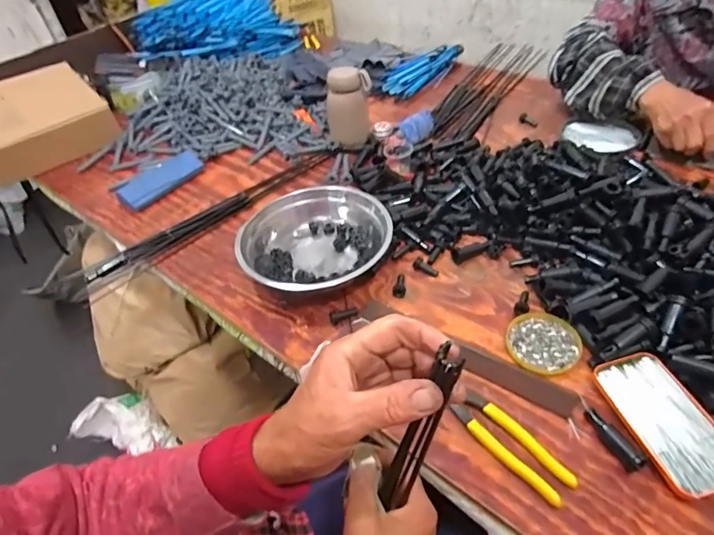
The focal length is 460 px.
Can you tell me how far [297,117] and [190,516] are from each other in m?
0.83

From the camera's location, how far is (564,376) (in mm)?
531

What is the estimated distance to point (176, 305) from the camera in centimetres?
98.6

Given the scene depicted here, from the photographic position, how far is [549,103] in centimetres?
99.7

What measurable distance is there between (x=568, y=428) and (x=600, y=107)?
646 mm

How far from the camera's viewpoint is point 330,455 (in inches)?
11.08

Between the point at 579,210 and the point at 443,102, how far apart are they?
49.7 cm

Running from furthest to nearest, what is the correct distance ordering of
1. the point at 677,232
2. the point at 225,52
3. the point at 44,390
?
the point at 44,390 > the point at 225,52 > the point at 677,232

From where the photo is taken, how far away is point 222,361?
1.07 meters

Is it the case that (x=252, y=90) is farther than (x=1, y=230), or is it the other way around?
(x=1, y=230)

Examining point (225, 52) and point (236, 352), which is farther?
point (225, 52)

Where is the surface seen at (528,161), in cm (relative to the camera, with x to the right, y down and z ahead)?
(29.2, -18.1, 78.2)

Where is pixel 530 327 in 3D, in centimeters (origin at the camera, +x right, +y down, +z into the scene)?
(21.8, 7.5, 57.9)

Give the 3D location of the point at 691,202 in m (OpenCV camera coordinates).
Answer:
(0.438, -0.085, 0.606)

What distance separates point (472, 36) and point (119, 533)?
6.968 feet

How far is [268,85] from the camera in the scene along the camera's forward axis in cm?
107.0

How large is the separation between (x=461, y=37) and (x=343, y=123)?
58.07 inches

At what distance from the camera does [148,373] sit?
1.14 m

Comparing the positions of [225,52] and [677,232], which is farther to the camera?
[225,52]

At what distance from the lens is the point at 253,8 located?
1307 mm

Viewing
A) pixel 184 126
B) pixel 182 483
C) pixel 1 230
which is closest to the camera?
pixel 182 483

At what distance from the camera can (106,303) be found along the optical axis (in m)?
1.06

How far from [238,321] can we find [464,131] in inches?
23.32
